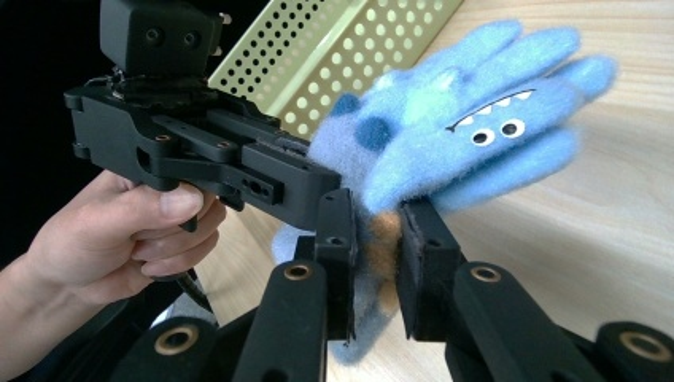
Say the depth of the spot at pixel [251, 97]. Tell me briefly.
Roughly 447 mm from the viewpoint.
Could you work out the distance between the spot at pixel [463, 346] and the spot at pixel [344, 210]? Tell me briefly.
Around 40 mm, point to point.
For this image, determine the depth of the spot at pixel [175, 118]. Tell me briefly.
The camera is 164 mm from the spot at pixel [175, 118].
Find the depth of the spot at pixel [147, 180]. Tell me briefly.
It's 145 mm away.
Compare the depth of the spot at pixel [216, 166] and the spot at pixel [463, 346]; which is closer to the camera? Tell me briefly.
It's the spot at pixel [463, 346].
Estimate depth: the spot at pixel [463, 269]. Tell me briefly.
It's roughly 68 mm from the lens.
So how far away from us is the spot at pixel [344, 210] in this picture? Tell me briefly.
The depth is 88 mm.
